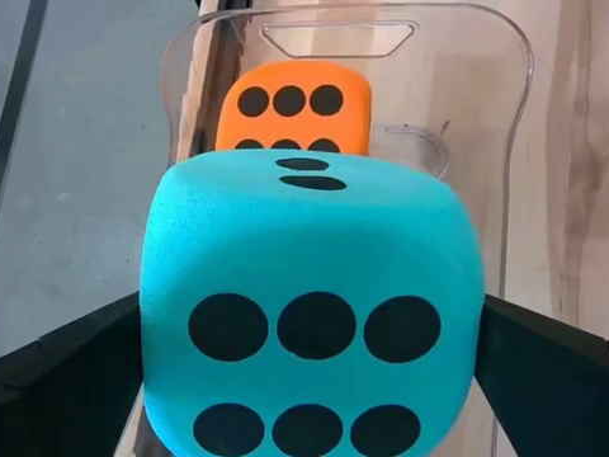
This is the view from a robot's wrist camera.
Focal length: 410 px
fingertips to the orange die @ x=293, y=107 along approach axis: 4.8 inches
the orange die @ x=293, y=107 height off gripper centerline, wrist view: 1.7 inches up
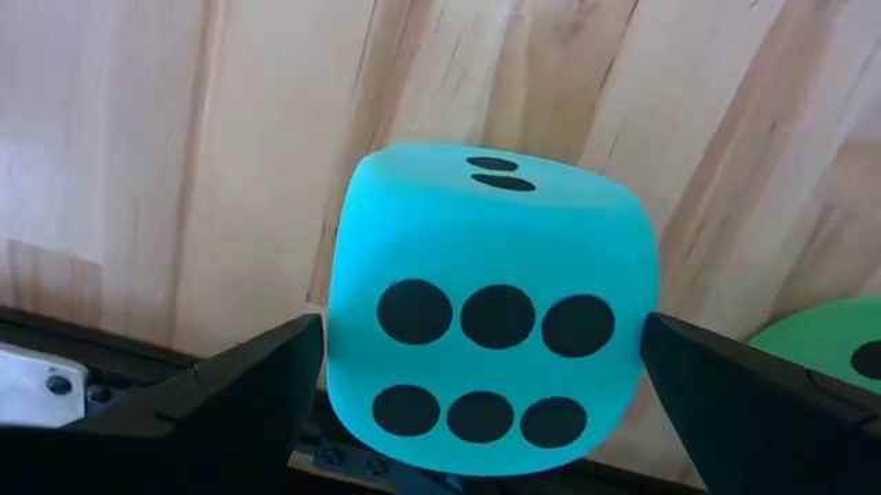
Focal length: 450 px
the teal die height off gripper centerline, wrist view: 0.4 inches up
